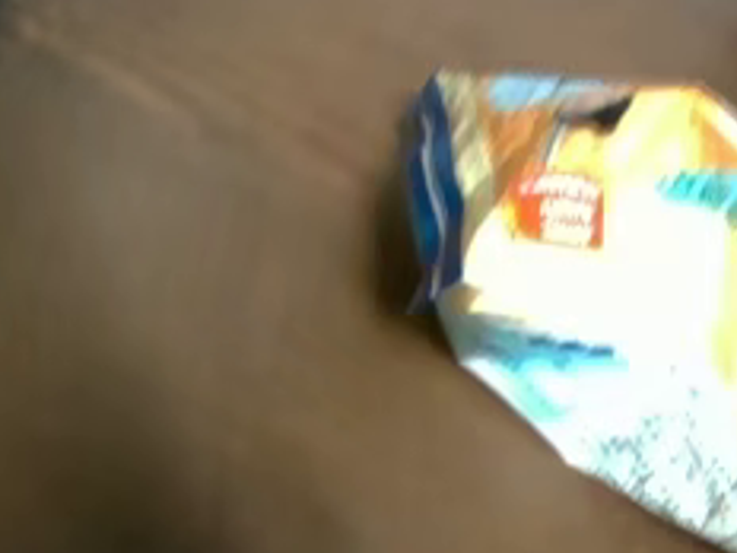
the spot at (208, 370) z distance from camera - 26 centimeters
nearer the camera, the spot at (131, 157) or the spot at (503, 71) - The spot at (131, 157)
depth of the spot at (17, 147) - 27 centimeters
range the spot at (503, 71) to the spot at (576, 421) - 16 centimeters
